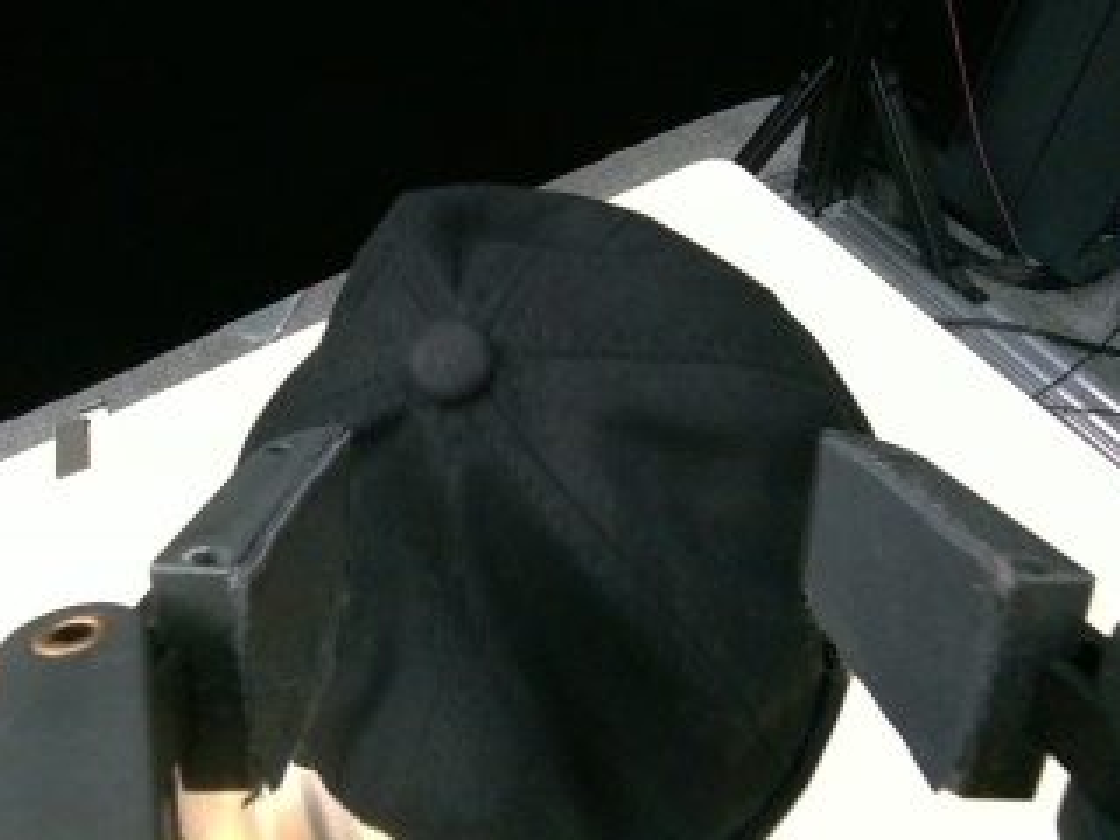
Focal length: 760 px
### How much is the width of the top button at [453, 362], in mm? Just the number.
15

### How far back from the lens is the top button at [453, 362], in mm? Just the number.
143

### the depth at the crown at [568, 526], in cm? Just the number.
14.1

